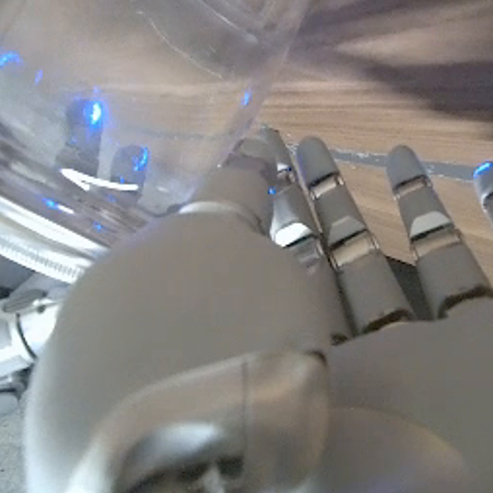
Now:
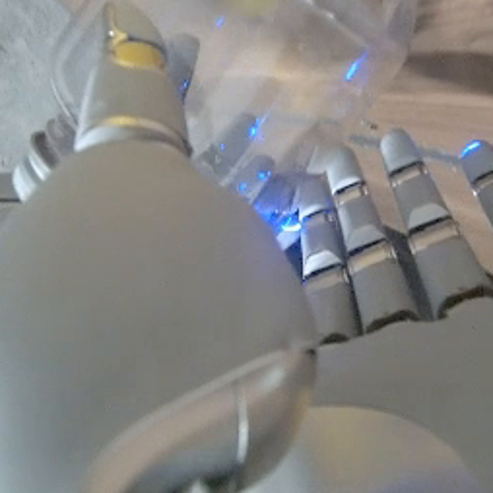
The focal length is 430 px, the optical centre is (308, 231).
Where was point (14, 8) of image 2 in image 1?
out of view
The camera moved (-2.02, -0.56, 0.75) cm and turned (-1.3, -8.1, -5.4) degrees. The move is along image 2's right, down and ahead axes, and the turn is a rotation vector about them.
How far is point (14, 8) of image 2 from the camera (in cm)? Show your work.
In image 1: out of view, so can't triangulate
Estimated depth ≈ 72.6 cm
